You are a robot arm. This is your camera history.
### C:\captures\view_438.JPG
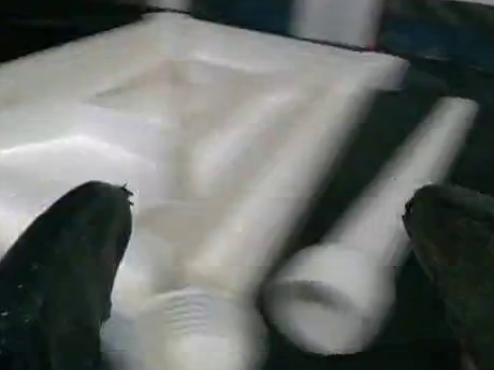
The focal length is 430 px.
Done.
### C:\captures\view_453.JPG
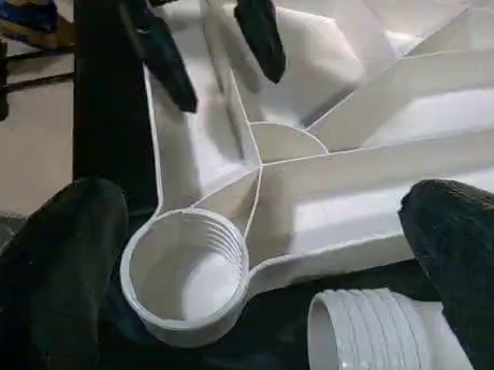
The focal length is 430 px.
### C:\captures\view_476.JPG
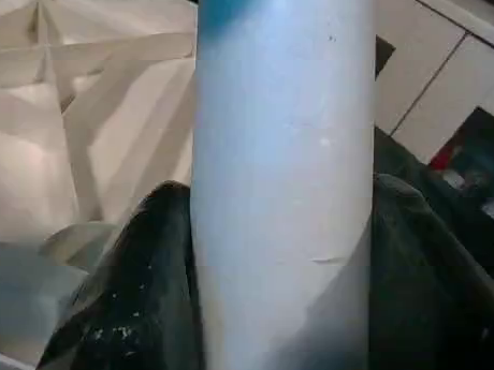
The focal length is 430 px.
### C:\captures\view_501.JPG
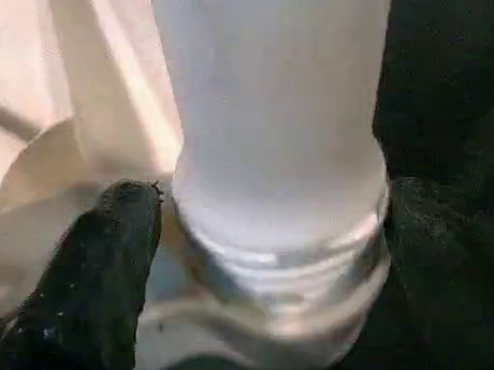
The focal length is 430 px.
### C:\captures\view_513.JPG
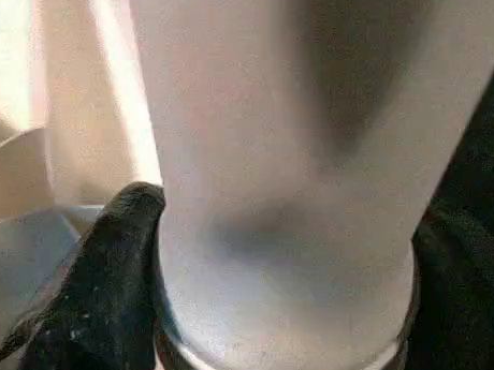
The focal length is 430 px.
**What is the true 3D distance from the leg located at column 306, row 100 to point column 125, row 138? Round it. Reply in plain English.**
The estimated distance from point column 125, row 138 to the leg located at column 306, row 100 is 14 centimetres.

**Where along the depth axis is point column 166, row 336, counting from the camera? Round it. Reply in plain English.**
The range from the camera to point column 166, row 336 is 8 centimetres.

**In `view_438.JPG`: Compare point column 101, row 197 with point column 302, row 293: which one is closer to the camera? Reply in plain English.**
When point column 101, row 197 and point column 302, row 293 are compared by distance to the camera, the closer is point column 101, row 197.

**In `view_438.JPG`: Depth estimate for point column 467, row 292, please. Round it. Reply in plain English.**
The picture puts point column 467, row 292 at a depth of 8 centimetres.

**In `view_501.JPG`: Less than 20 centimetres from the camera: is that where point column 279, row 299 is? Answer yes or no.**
yes

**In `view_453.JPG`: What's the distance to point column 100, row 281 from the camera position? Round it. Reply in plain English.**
Along the camera's viewing axis, point column 100, row 281 is 8 centimetres out.

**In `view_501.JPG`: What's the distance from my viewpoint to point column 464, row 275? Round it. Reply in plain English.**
Point column 464, row 275 is at a depth of 8 centimetres.

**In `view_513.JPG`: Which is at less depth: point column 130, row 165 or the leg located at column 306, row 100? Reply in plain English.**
Between point column 130, row 165 and the leg located at column 306, row 100, the one that comes first in depth is the leg located at column 306, row 100.

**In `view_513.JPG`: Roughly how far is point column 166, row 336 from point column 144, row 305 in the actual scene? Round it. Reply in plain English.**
Measured in 3D, the distance from point column 166, row 336 to point column 144, row 305 is 1 centimetre.

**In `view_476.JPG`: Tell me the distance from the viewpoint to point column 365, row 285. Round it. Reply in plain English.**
Point column 365, row 285 sits 9 centimetres from the camera.

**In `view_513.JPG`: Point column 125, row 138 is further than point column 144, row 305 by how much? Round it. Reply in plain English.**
The extra depth of point column 125, row 138 over point column 144, row 305 is 9 centimetres.

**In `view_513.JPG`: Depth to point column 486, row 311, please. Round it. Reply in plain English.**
Point column 486, row 311 is at a depth of 7 centimetres.

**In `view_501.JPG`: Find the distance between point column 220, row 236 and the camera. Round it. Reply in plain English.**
By my estimate, point column 220, row 236 is 10 centimetres from the camera.

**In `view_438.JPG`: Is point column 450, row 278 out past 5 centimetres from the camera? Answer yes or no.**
yes

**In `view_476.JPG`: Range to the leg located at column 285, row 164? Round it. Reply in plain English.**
Looking through the camera, the leg located at column 285, row 164 is about 8 centimetres away.

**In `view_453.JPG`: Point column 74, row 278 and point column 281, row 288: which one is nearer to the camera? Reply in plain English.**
Of point column 74, row 278 and point column 281, row 288, nearest the camera position is point column 74, row 278.

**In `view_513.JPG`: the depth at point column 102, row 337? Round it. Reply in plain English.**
Point column 102, row 337 has a depth from the camera of 6 centimetres.

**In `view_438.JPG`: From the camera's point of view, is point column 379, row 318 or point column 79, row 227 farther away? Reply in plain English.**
Between point column 379, row 318 and point column 79, row 227, the one that lies farther from the camera is point column 379, row 318.

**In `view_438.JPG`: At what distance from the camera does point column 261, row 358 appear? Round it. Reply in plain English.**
Along the camera's viewing axis, point column 261, row 358 is 24 centimetres out.

